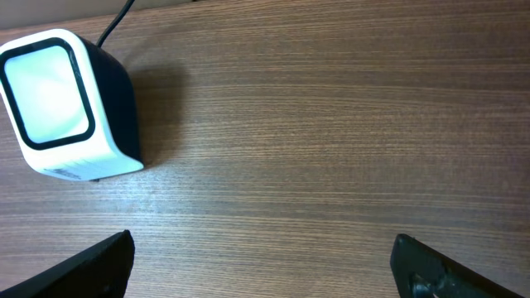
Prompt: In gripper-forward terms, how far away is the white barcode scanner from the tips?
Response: 147 millimetres.

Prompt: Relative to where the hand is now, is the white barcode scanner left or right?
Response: Left.

